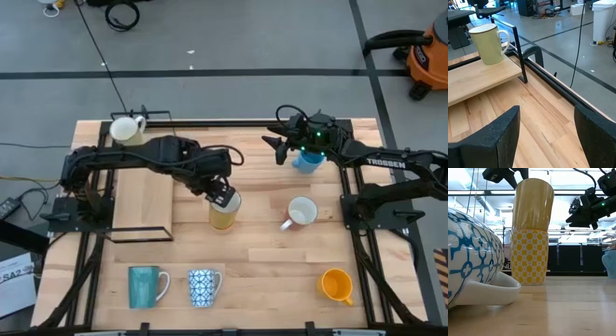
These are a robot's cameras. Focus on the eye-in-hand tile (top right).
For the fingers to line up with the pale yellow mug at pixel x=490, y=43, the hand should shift 153 mm left.
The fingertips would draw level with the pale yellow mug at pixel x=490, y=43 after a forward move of 404 mm.
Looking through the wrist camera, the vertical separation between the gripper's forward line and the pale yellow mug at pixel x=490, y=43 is 8 mm up.
